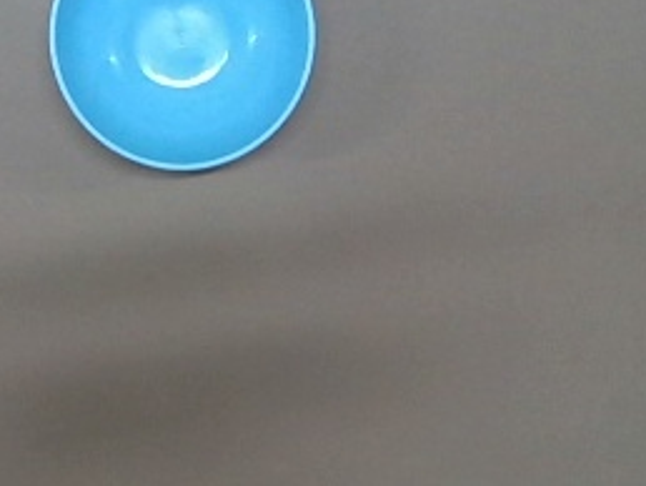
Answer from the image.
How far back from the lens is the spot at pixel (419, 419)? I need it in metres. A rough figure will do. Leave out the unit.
0.60
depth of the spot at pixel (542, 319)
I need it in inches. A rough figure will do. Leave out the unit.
24
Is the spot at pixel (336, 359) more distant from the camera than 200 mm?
yes
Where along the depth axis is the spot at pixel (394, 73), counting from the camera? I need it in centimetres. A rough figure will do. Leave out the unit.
56
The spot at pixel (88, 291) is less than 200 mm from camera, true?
no
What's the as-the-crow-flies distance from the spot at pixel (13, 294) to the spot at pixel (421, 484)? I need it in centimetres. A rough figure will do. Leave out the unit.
27
